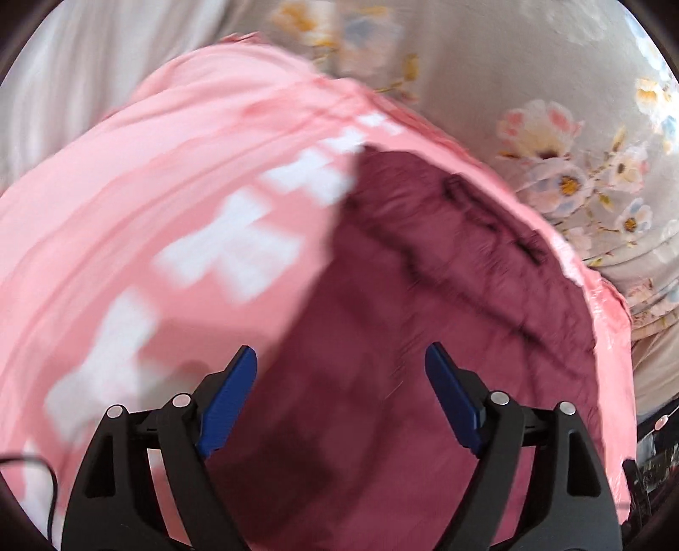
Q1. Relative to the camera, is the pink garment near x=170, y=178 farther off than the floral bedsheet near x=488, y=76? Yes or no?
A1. No

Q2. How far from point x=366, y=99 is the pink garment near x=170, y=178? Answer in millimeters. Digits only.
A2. 461

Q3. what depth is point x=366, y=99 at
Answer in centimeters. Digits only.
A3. 49

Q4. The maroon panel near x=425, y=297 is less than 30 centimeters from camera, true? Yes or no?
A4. Yes

